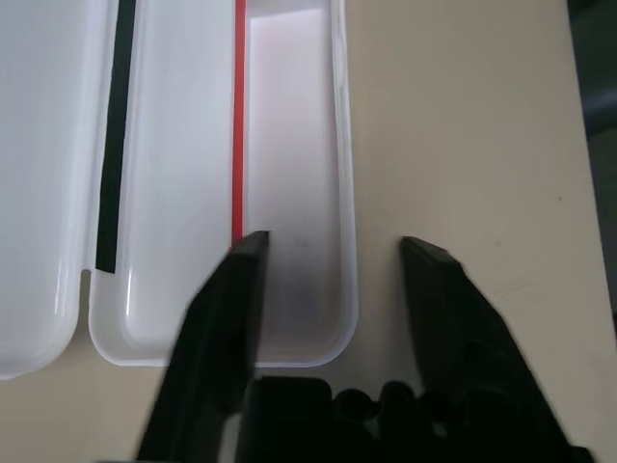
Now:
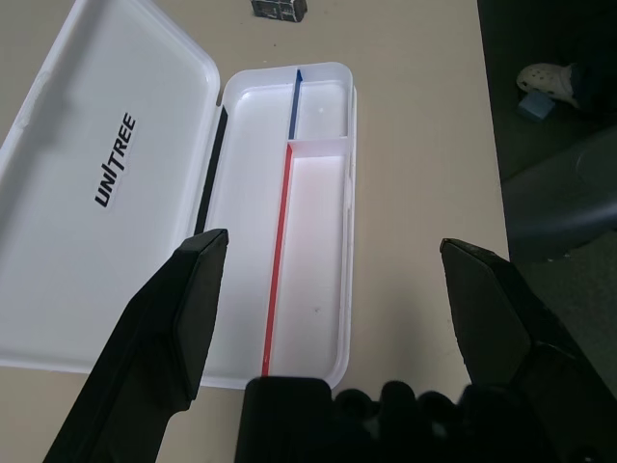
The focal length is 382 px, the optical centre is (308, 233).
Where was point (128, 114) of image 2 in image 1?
out of view
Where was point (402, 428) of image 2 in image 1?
on the gripper
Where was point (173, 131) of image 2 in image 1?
out of view
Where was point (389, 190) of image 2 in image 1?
[403, 57]
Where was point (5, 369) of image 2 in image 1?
out of view
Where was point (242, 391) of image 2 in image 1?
hidden
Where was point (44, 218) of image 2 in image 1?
out of view
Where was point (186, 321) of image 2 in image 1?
on the gripper
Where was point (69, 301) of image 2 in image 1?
out of view
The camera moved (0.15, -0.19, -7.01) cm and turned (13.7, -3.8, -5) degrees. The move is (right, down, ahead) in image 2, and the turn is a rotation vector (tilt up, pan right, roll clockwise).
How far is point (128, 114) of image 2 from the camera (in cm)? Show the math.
In image 1: out of view, so can't triangulate
Estimated depth ≈ 19.7 cm
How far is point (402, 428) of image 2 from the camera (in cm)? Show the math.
In image 1: it moves with the camera, so can't triangulate
Estimated depth ≈ 5.8 cm
